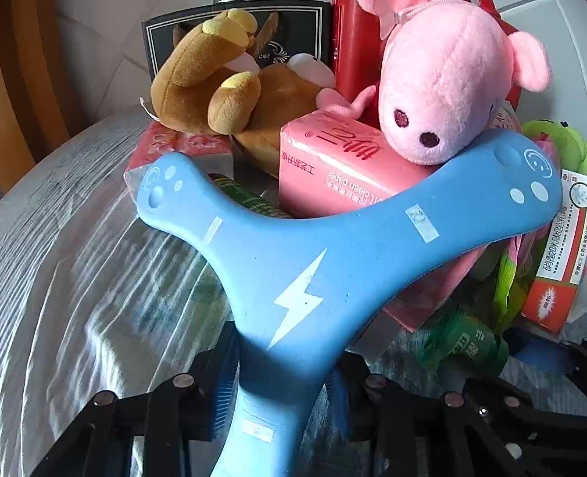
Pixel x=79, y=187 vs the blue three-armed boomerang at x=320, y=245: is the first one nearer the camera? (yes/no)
no
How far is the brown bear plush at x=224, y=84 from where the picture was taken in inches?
Around 5.4 in.
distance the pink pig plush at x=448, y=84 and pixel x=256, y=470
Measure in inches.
Roughly 6.5 in in a straight line.
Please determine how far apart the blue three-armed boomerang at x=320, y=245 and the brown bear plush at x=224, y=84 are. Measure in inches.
I'd say 4.4 in.
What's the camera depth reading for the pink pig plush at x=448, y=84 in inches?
Close to 3.0 in.
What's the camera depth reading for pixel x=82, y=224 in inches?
Roughly 8.0 in.
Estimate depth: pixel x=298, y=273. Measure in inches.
Estimated at 3.9 in.
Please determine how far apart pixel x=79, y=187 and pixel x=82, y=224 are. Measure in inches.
Just about 3.6 in.
